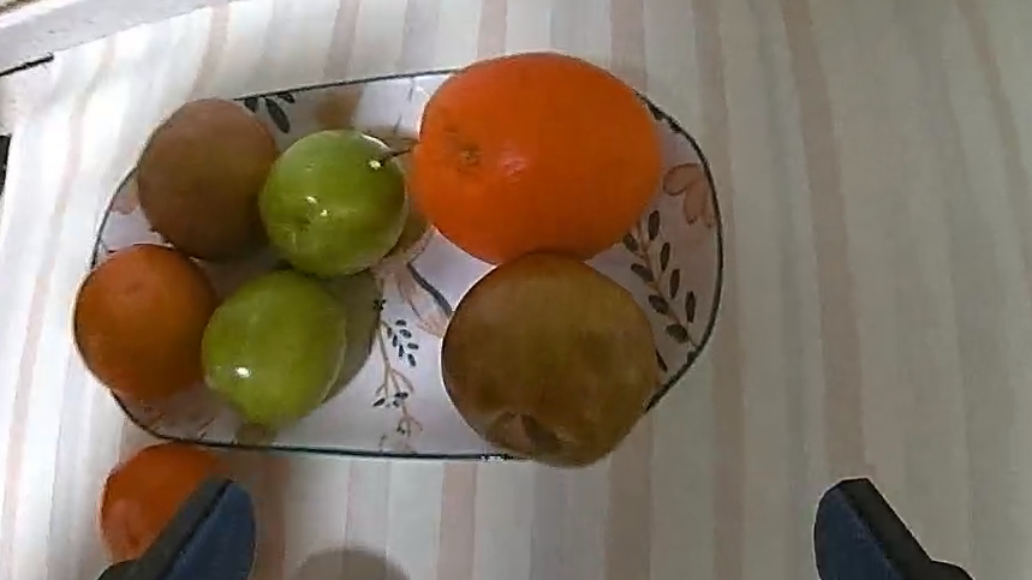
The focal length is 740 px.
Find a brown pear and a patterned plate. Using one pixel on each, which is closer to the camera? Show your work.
Brown pear: at (547, 357), depth ≈ 20.6 cm
Patterned plate: at (686, 235), depth ≈ 26.7 cm
Comparison: 20.6 < 26.7
Closer to the camera: brown pear
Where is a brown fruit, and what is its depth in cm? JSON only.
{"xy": [206, 175], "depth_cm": 26.5}
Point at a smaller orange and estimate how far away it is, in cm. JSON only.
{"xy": [142, 320], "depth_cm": 25.4}
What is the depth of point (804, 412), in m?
0.260
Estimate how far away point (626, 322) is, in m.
0.215
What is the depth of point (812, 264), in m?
0.277
